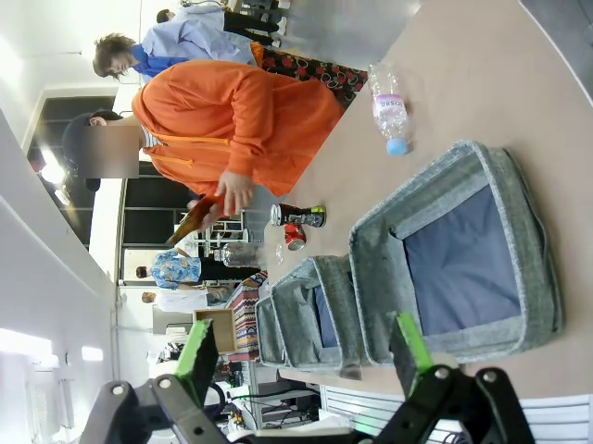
what's the gap in depth from point (354, 297) to point (253, 330)
Reply in plain English.

1.66 m.

what's the gap in depth from point (222, 38) to point (72, 426)
Reply in plain English.

0.82 m.

what's the gap in depth from point (54, 278) to point (54, 147)
Reply in plain English.

1.51 m.

Would you say point (396, 385) sits under 0.92 m away from the camera?

yep

Measure point (396, 385) to point (72, 426), straight line. Reply in plain English.

~3.48 m

Kindly provide the distance between point (354, 297) and point (54, 147). Reply in plain English.

It comes to 5.68 m.

